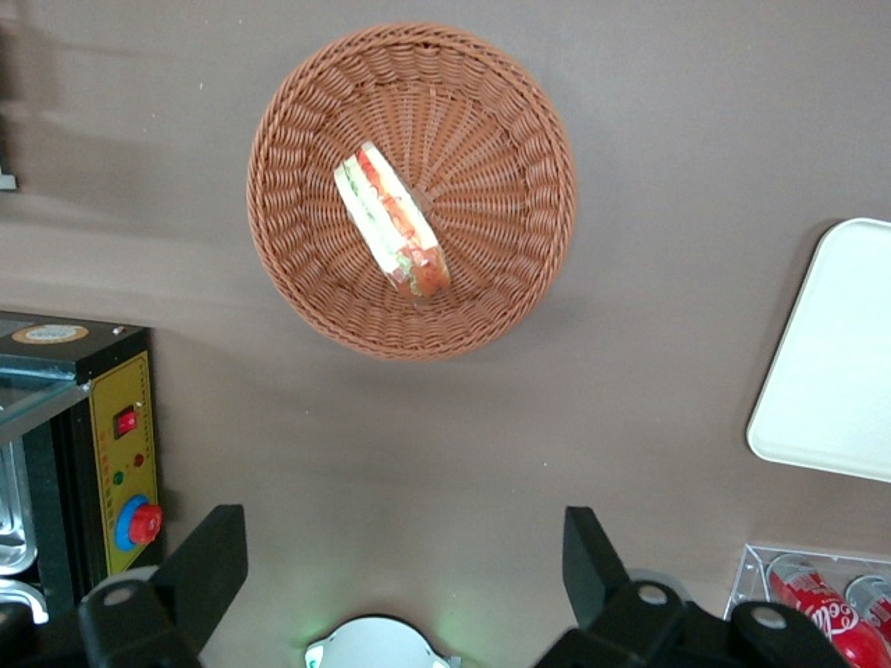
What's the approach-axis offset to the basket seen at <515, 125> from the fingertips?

~35.8cm.

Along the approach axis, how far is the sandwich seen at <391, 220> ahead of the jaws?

~29.2cm.

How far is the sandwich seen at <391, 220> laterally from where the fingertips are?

Left by 3.2cm.

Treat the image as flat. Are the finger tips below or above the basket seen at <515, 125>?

Below.

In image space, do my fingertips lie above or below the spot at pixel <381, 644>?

Above.

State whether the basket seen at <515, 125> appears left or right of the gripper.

Right.

